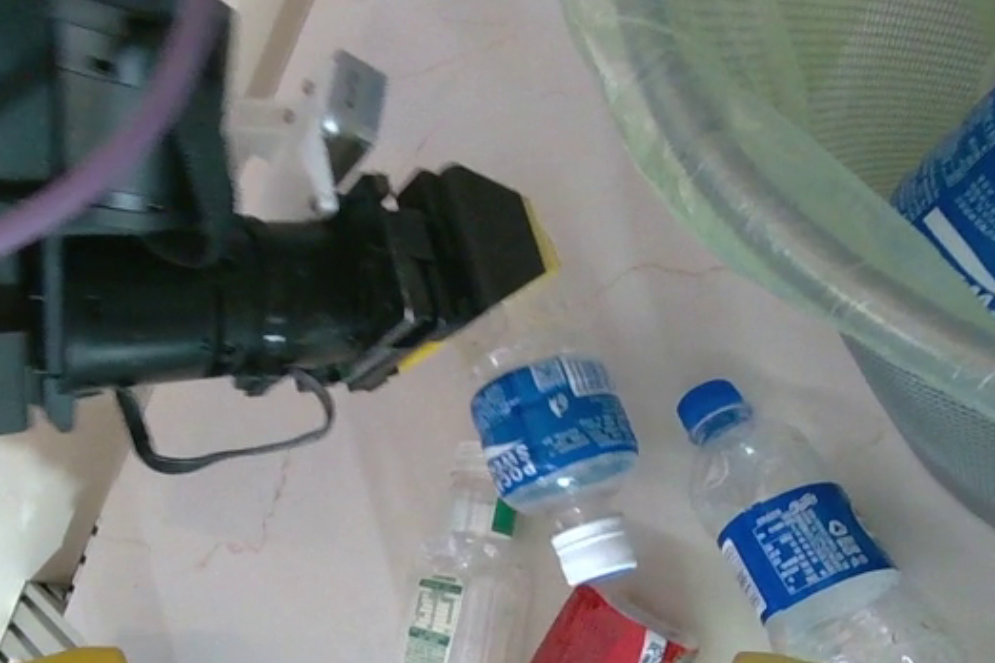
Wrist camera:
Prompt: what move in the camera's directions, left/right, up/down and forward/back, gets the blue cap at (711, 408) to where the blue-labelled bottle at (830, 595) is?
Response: 0.7 inches right, then 2.8 inches down, then 2.7 inches back.

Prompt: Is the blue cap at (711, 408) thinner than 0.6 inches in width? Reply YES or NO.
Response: NO.

